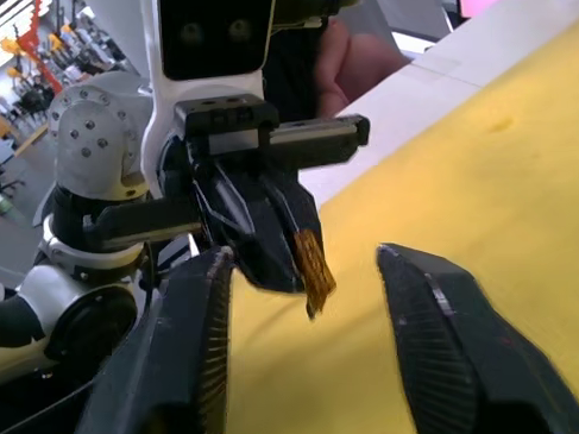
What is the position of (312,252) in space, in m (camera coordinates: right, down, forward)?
(0.006, 0.009, 0.116)

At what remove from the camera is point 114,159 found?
0.26 metres

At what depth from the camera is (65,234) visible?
0.938ft

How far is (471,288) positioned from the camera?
0.07 metres

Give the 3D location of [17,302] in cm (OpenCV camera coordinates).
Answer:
(-18.6, 5.9, 30.8)

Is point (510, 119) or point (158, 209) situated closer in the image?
point (158, 209)

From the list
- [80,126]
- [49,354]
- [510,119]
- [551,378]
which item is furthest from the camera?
[510,119]

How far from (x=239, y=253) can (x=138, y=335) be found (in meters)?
0.06

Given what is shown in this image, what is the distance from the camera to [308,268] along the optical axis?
0.12 metres

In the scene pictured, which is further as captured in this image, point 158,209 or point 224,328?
point 158,209

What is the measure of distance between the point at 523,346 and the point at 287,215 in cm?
7.3

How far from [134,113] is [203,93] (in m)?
0.08

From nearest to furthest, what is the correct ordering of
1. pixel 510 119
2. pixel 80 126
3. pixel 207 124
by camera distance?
pixel 207 124, pixel 80 126, pixel 510 119

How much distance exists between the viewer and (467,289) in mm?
74

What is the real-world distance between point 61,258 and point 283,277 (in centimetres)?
23.5

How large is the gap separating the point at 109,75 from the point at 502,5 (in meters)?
0.63

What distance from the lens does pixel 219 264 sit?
8.4 centimetres

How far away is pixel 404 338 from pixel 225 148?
108 mm

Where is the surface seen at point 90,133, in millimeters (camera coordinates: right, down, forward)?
(-109, -46, 250)

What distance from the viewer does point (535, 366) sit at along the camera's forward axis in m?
0.06

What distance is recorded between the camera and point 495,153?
0.41 metres

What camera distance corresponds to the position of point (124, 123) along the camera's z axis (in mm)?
251

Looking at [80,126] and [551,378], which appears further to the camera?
[80,126]
